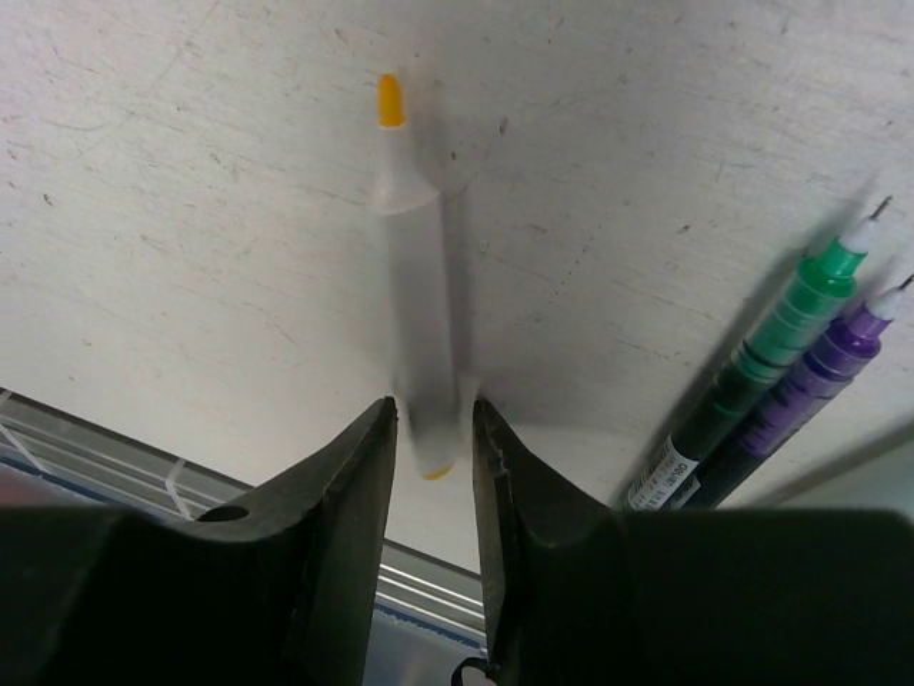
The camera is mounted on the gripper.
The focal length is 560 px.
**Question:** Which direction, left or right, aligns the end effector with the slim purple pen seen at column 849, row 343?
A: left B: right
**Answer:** B

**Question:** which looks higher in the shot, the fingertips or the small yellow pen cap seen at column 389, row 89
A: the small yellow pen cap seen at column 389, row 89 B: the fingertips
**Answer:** A

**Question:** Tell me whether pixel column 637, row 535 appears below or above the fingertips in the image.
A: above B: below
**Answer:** B

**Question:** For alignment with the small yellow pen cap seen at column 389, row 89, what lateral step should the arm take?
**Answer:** Left by 0.2 in.

